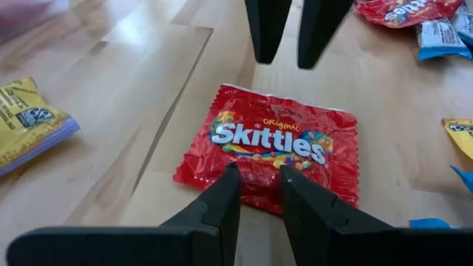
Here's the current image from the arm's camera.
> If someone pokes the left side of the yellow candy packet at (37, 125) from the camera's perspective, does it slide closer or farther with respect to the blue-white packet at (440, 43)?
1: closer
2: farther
1
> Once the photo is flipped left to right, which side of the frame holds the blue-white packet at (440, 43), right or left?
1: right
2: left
2
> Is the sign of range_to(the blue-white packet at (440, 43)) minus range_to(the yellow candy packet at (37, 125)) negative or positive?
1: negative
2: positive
2
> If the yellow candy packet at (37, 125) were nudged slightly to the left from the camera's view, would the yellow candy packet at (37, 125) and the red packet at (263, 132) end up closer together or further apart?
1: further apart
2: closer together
1
